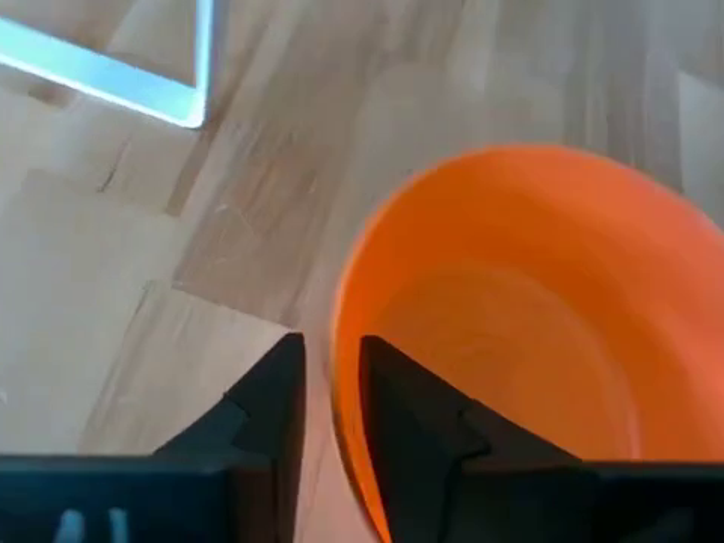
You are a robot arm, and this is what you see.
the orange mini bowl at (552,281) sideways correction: 2.4in right.
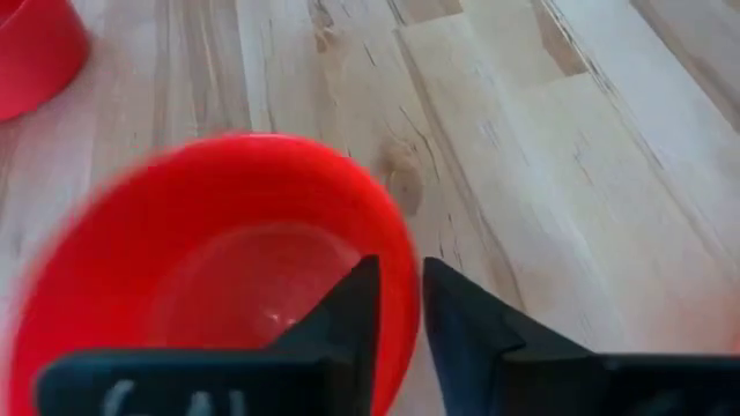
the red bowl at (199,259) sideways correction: 2.8in left.
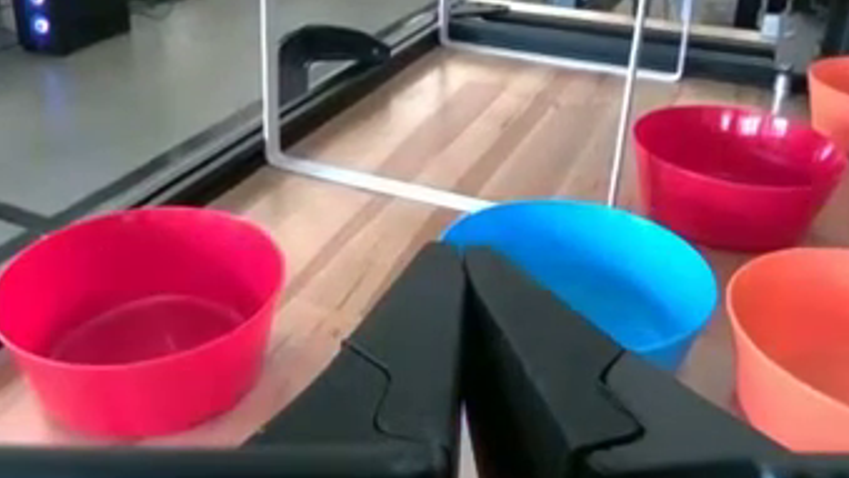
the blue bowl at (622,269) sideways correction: 3.8in right.
